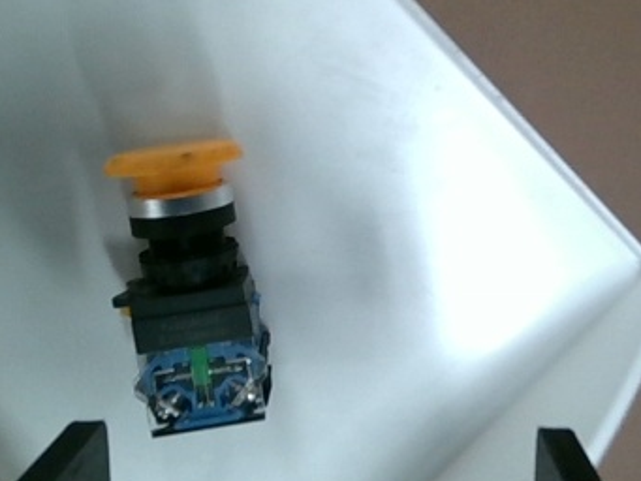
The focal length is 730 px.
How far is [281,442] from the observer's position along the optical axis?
24.9cm

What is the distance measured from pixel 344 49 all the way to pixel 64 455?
0.14 m

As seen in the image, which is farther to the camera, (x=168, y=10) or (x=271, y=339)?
(x=271, y=339)

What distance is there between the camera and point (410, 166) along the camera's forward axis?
23.0cm

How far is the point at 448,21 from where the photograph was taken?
42.0cm

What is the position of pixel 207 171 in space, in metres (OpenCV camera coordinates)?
(-0.032, -0.020, 0.210)

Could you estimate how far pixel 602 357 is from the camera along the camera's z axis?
0.23 m

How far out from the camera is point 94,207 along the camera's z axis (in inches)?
9.18

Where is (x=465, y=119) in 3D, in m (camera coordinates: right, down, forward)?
(0.046, -0.039, 0.226)

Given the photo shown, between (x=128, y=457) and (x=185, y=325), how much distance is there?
0.07 metres

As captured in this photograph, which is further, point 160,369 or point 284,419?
point 284,419

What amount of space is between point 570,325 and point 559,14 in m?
0.25

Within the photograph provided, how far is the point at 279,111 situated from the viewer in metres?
0.23

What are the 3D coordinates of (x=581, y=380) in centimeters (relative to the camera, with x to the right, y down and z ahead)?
(8.2, 4.4, 22.7)

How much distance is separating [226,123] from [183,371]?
0.08 m

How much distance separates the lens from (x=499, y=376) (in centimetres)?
24.4

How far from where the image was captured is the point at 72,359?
243 mm

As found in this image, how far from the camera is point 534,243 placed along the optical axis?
0.769 ft

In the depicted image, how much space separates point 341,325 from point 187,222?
2.59 inches

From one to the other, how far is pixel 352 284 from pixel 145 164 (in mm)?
75

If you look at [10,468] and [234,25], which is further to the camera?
[10,468]
